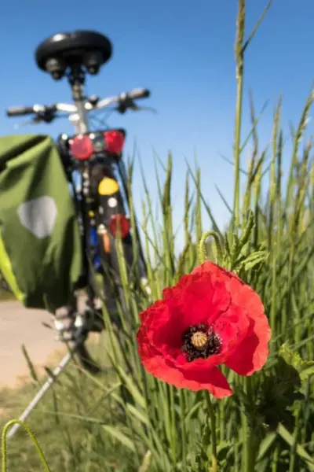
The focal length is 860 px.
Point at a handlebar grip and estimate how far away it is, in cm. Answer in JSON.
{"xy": [20, 111], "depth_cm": 300.5}
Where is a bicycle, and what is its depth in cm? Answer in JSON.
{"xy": [93, 177], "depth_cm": 253.3}
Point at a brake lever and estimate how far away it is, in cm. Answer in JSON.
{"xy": [132, 106], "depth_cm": 300.0}
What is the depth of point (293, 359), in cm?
134.3
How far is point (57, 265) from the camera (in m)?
2.273
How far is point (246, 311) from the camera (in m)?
1.296
